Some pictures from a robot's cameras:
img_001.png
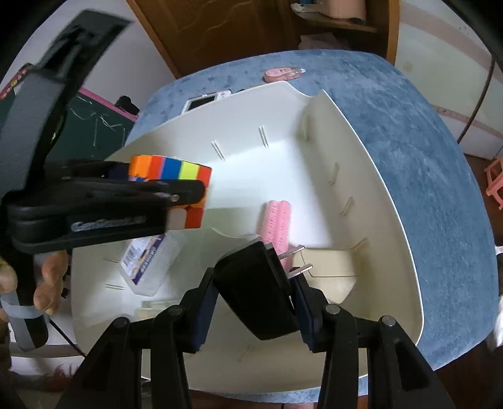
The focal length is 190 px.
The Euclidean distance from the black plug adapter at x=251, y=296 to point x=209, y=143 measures 18.8 centimeters.
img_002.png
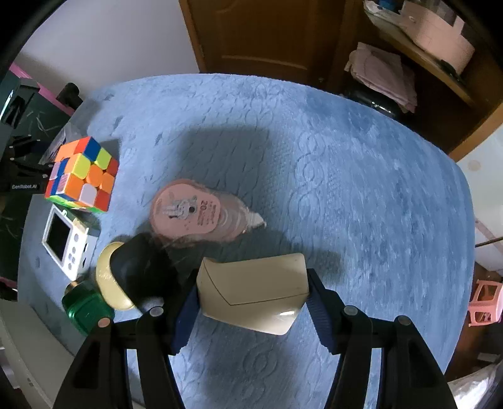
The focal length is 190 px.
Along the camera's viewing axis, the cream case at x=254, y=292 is 9.5 centimeters out.
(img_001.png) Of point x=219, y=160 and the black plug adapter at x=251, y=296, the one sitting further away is point x=219, y=160.
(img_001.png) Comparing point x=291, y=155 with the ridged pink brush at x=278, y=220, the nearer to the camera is the ridged pink brush at x=278, y=220.
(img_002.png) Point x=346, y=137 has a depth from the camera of 14.6 centimeters.
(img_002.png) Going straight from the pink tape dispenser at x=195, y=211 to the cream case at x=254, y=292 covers 6.3 centimeters.
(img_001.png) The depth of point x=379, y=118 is 21.6 centimeters.
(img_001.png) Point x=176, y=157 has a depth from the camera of 22.7 centimeters.
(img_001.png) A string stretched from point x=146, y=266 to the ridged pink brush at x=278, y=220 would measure 14.7 centimeters.
